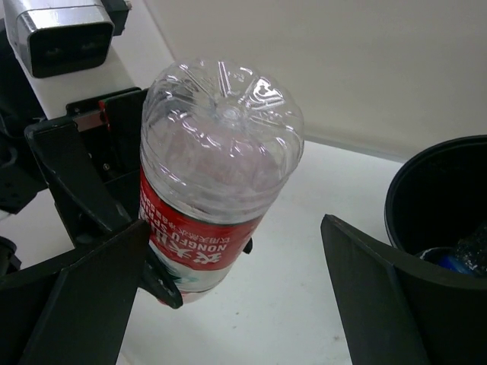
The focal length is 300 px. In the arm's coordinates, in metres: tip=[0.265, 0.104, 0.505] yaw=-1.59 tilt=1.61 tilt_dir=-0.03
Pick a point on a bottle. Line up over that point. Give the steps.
Bottle: pixel (222, 144)
Going straight down, the gripper lands at: (234, 223)
Gap right in the image ≈ 0.016 m (measured parallel to the ground, though from here the point appears left of the landing spot)
Gap up in the image ≈ -0.009 m (measured parallel to the ground, though from here the point appears above the landing spot)
Image right, in the arm's axes = (cos(yaw), sin(yaw)) = (cos(-1.59), sin(-1.59)) = (-0.019, -1.000)
Image up, in the arm's axes = (-sin(yaw), cos(yaw)) = (1.000, -0.019)
Move = gap right × image right + gap up × image up = 0.016 × (-0.019, -1.000) + (-0.009) × (1.000, -0.019) = (-0.009, -0.016) m
Goal = tip + move = (0.265, 0.104) + (-0.009, -0.016) = (0.256, 0.088) m
Length of the move = √((-0.009)² + (-0.016)²) = 0.018 m
Lined up to begin with (within 0.02 m)? 0.018 < 0.02, so yes
